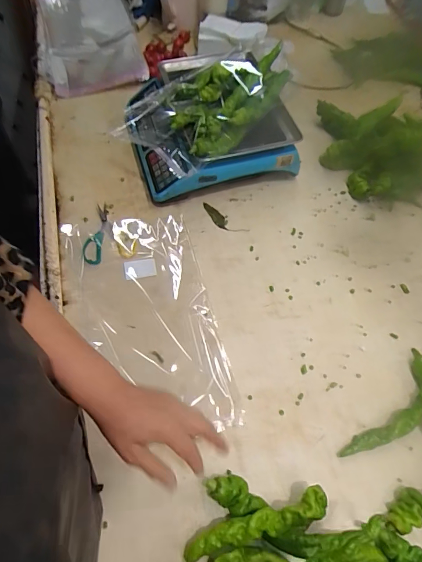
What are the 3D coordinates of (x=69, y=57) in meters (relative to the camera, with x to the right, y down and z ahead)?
(-0.420, -0.665, 1.081)

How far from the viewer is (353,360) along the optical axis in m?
0.644

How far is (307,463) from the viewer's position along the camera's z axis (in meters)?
0.555

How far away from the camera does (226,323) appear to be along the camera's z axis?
67.2cm

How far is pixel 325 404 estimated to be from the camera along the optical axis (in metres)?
0.601

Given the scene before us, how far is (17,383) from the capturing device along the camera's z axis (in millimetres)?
279

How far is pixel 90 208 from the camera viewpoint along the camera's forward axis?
79.6 cm

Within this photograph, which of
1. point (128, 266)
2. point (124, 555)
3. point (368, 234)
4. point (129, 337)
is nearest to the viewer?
point (124, 555)

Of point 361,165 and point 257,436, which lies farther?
point 361,165

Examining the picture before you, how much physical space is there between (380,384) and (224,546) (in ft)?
1.163

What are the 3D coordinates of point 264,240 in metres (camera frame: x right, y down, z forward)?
(0.112, -0.086, 0.765)

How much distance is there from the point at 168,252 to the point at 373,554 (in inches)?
22.85

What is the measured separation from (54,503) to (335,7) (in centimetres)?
151.8

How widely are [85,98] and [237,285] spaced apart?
0.699 metres

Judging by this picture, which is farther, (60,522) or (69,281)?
(69,281)

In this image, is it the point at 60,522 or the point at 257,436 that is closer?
the point at 60,522

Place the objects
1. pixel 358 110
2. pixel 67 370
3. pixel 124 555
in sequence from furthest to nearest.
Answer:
pixel 358 110 → pixel 124 555 → pixel 67 370

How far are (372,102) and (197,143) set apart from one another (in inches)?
24.89

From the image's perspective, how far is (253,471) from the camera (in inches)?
21.64

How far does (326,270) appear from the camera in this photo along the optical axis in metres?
0.733

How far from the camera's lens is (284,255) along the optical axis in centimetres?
75.4

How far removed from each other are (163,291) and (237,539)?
1.322ft

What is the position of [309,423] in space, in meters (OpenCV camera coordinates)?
(0.158, 0.229, 0.585)
